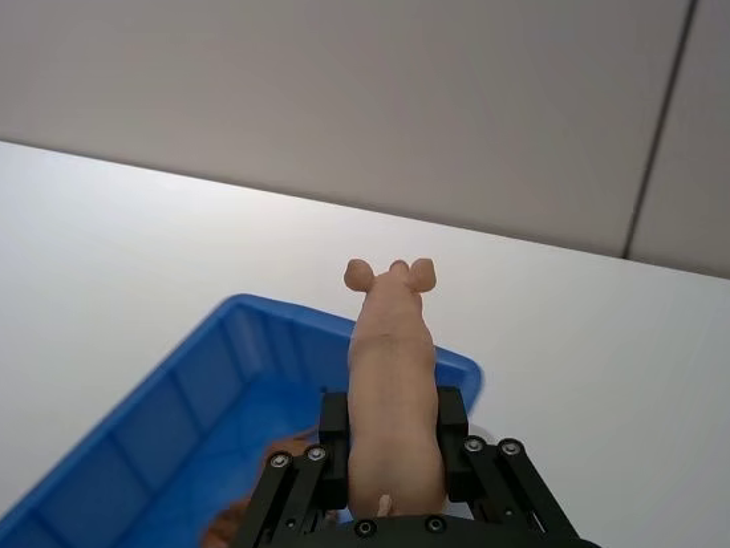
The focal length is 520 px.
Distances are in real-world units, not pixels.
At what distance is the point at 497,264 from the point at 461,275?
0.114 feet

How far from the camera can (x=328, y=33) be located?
46.2 centimetres

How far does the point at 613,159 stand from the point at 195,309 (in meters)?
0.373

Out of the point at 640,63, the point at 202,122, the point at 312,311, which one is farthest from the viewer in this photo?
the point at 202,122

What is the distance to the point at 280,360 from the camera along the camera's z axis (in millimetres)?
365

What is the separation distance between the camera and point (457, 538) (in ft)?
0.347

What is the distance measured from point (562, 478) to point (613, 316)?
0.496 ft

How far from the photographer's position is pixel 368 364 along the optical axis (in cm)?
16.4

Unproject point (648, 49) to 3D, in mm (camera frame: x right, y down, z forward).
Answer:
(199, -157, 360)

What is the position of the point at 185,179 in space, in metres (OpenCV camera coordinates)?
(-0.218, -0.114, 0.637)

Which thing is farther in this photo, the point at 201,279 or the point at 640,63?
the point at 201,279

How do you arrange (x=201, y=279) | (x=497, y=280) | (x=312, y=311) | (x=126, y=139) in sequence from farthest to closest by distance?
(x=126, y=139) → (x=201, y=279) → (x=497, y=280) → (x=312, y=311)

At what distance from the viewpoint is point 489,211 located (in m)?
0.496

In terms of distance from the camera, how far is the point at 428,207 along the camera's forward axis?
1.726 feet

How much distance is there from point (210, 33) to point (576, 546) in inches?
21.37

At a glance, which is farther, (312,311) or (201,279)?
(201,279)

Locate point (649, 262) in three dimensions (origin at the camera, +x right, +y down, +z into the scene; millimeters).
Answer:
(250, -10, 452)

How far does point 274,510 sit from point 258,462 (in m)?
0.212

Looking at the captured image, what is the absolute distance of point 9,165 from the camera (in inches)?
27.77

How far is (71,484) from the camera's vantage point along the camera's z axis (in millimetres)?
264

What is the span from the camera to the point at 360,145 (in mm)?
517

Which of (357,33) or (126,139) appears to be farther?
(126,139)

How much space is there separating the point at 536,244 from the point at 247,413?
0.958 feet
